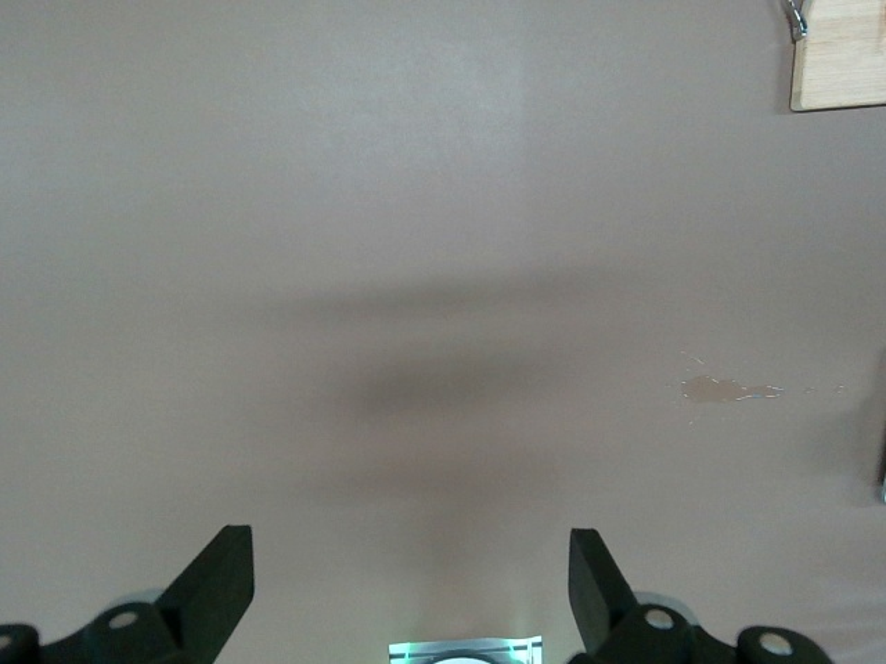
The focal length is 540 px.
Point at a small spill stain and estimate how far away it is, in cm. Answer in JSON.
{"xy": [702, 390], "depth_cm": 58.0}
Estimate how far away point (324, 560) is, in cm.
63.9
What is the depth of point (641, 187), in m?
0.516
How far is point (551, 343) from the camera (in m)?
0.562
